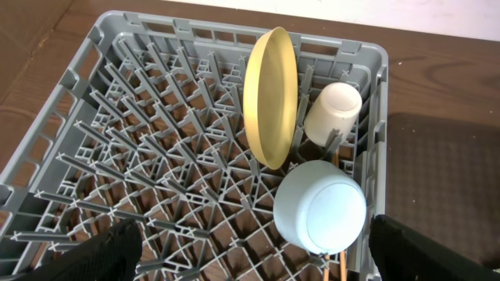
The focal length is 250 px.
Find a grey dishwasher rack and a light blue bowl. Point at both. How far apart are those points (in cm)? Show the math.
Grey dishwasher rack: pixel (117, 117), depth ≈ 46.1 cm
Light blue bowl: pixel (320, 207), depth ≈ 28.7 cm
Offset in the image plane ≈ 34.4 cm
Depth offset = 46.1 - 28.7 = 17.4 cm
Total distance = √(offset in the image plane² + depth offset²) = √(34.4² + 17.4²) = 38.6 cm
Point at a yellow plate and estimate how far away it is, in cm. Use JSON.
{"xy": [272, 93], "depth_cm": 37.9}
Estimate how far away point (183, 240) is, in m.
0.378
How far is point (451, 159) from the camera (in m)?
0.410
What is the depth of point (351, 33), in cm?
53.0
